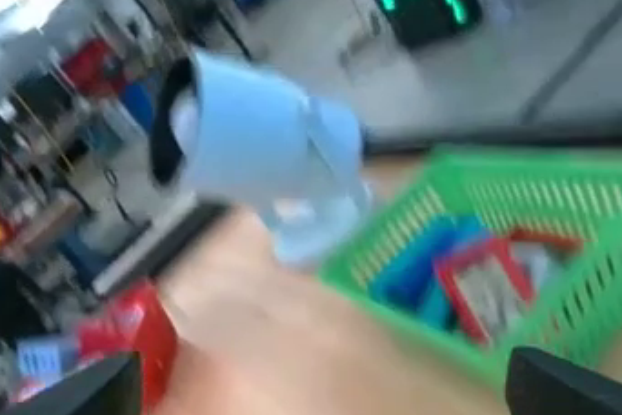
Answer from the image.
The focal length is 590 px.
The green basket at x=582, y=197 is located 228 millimetres from the end effector's fingertips.
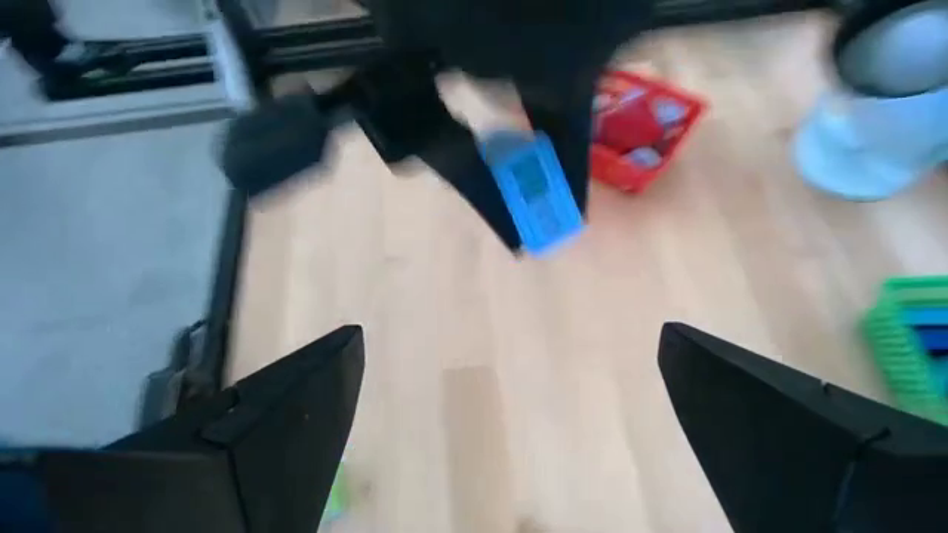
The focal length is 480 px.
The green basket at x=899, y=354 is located 401 millimetres from the end effector's fingertips.
